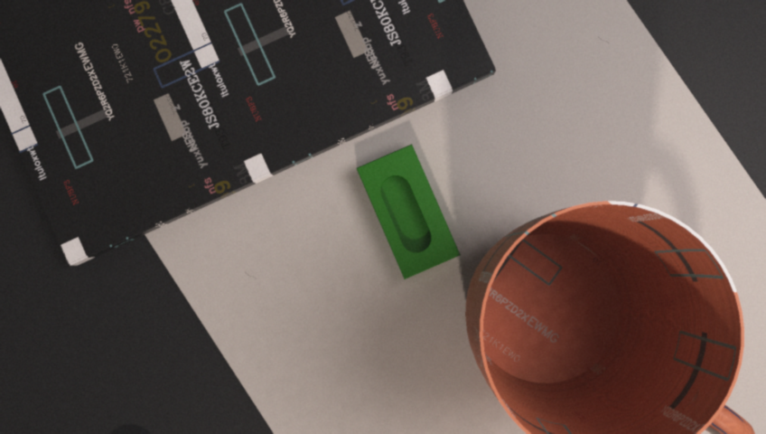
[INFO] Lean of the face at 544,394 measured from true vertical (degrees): 8 degrees
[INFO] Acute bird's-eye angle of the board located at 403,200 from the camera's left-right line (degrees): 67 degrees
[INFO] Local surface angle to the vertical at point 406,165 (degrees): 90 degrees
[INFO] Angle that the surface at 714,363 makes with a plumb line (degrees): 0 degrees
